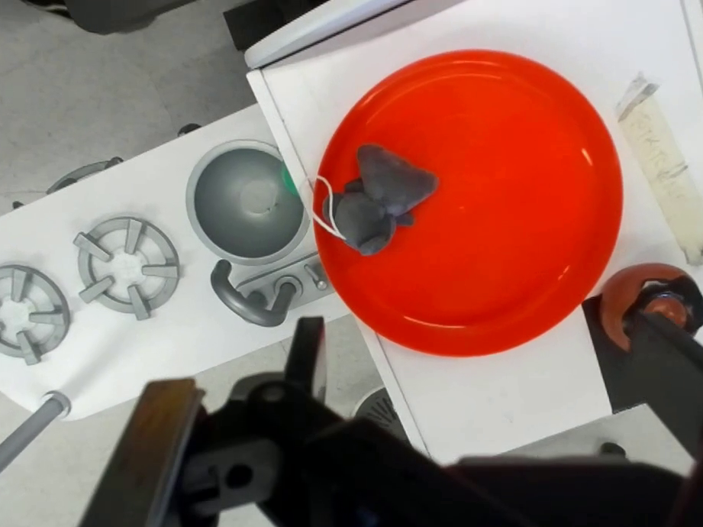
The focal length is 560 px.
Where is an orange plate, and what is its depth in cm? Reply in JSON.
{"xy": [482, 273], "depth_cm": 35.8}
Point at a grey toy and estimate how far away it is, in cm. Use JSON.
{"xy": [377, 199], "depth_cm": 31.8}
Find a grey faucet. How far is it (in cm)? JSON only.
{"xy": [248, 306], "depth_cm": 59.7}
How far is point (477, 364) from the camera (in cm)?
38.0
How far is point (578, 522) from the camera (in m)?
0.083
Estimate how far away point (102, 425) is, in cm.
129.9
